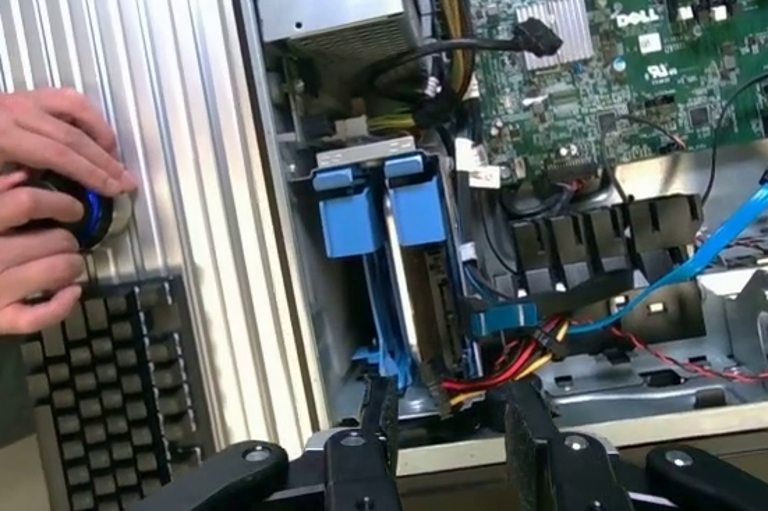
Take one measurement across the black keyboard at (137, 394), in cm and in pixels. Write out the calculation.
Real span ≈ 12.3 cm
Edges: (35, 412), (200, 383)
Span in pixels = sqrt((200 - 35)^2 + (412 - 383)^2) = 168 px
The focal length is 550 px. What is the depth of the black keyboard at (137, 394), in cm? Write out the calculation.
Depth = focal length * real span / span in pixels = 550 * 12.3 / 168 = 40.3 cm
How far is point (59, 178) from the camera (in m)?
0.390
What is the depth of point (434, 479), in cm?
23.3
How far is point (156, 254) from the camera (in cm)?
42.9
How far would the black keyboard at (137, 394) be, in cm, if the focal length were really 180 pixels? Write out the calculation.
Depth = focal length * real span / span in pixels = 180 * 12.3 / 168 = 13.2 cm
